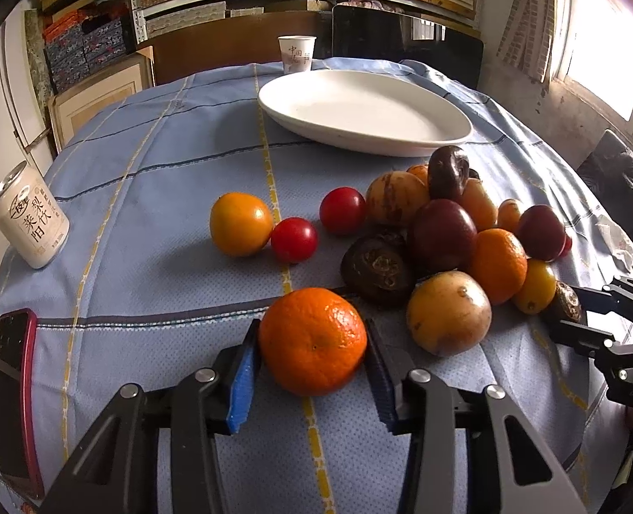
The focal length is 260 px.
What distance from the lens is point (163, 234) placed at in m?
0.17

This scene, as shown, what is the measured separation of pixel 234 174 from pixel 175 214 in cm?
6.2

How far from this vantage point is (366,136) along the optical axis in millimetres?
188

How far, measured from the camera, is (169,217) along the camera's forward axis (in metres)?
0.18

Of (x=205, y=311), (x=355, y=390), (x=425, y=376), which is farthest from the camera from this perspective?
(x=205, y=311)

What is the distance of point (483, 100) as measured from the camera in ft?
1.36

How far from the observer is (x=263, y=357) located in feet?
0.32

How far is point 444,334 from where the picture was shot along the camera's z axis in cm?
10.7

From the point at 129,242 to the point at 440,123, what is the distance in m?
0.37

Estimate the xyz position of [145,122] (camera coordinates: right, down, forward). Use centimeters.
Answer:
(-26.6, -21.3, 30.5)

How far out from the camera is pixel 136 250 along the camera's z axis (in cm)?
16.0

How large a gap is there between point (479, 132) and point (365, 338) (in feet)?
1.27

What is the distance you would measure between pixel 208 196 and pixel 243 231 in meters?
0.08

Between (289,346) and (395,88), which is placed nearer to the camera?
(289,346)

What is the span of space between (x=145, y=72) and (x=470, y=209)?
135.9 cm

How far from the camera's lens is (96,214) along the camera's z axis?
0.18 metres

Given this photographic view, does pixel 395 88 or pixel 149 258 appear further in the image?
pixel 395 88

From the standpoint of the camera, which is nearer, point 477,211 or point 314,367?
point 314,367

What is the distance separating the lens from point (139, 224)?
175 millimetres

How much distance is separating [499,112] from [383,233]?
0.48 m

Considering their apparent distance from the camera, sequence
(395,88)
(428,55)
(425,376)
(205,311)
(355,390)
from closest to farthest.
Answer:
(425,376), (355,390), (205,311), (395,88), (428,55)

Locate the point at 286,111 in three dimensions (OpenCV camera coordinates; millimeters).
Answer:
(-35, -171, 272)

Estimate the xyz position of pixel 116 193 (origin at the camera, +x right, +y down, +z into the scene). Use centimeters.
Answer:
(-19.9, -6.5, 19.9)
